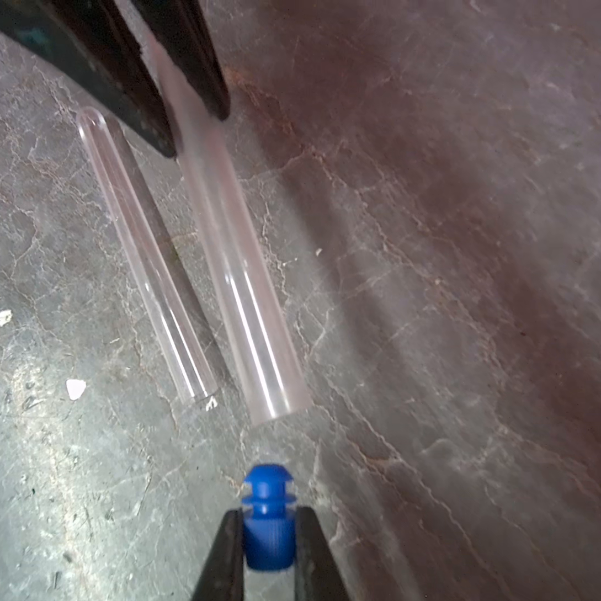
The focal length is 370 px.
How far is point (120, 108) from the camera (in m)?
0.099
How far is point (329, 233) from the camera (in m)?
0.174
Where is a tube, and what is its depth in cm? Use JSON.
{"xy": [189, 366], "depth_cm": 16.1}
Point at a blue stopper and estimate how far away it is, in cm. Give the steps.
Location: (270, 502)
Opposite edges: (244, 517), (293, 517)
Apparent size = 293 − 244 = 49 px
True size ≈ 1.2 cm
Distance from the camera = focal length × true size / apparent size = 370 × 1.2 / 49 = 9.1 cm
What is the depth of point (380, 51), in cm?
20.1
